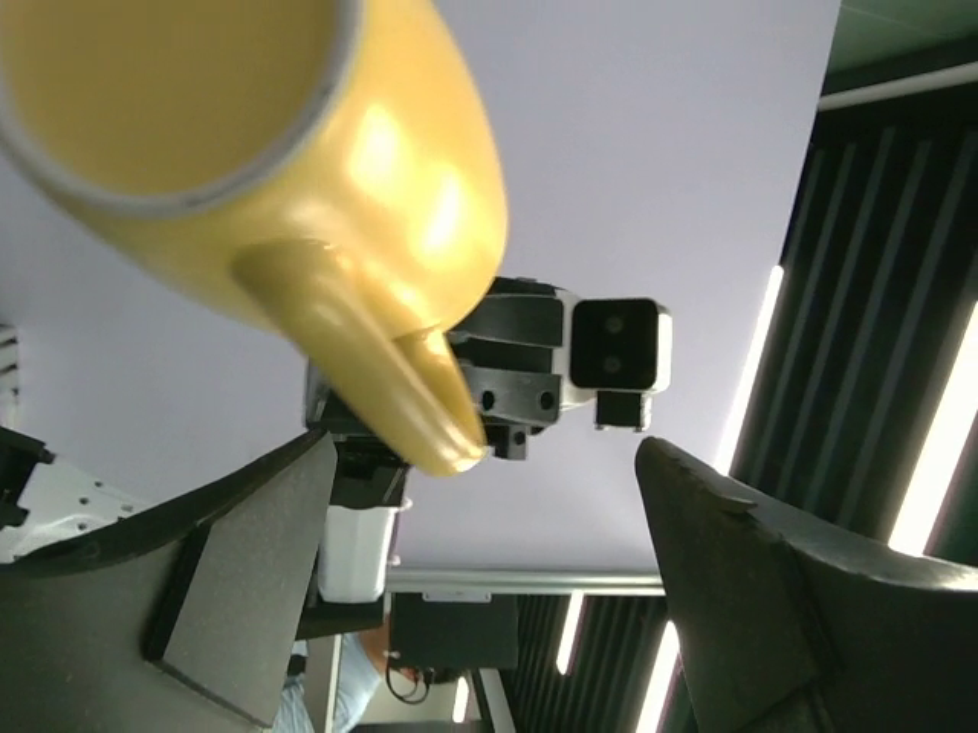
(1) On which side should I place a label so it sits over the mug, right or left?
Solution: left
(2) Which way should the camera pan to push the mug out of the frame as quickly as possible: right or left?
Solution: right
